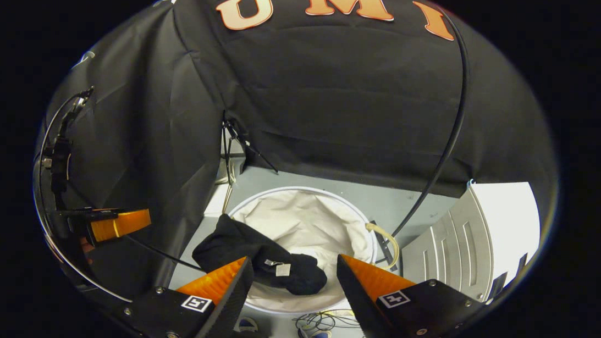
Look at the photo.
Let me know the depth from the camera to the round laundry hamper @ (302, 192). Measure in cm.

53.0 cm

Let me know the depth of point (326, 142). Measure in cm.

107.6 cm

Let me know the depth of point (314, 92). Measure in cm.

82.3 cm

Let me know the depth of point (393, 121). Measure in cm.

80.8 cm

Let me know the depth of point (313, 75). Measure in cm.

74.3 cm

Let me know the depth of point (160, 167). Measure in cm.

83.4 cm

